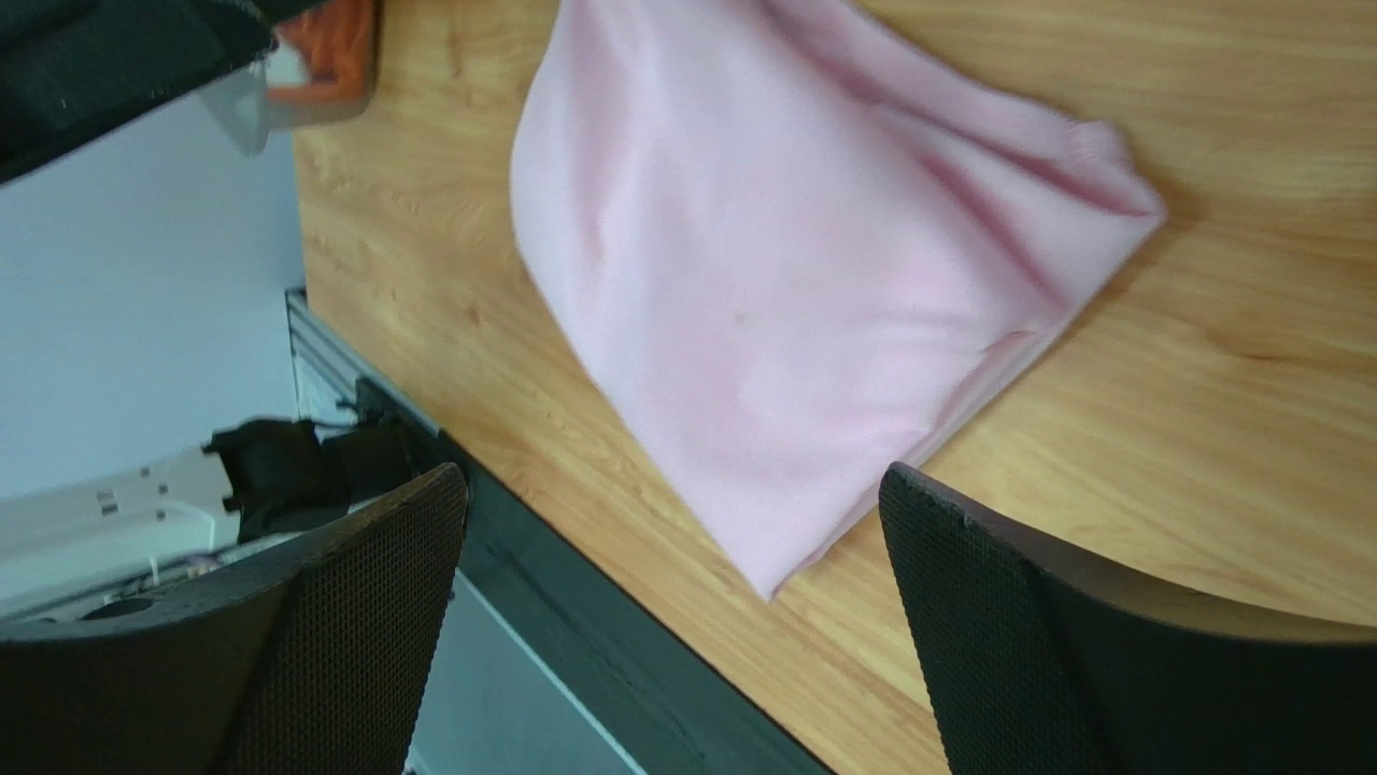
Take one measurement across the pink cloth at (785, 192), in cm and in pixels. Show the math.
True span ≈ 19.6 cm
Endpoints: (588, 372), (932, 58)
Span in the image = sqrt((932 - 588)^2 + (372 - 58)^2) = 466 px
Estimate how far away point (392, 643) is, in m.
0.109
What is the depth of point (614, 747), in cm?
46.8
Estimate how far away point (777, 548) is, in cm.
30.0
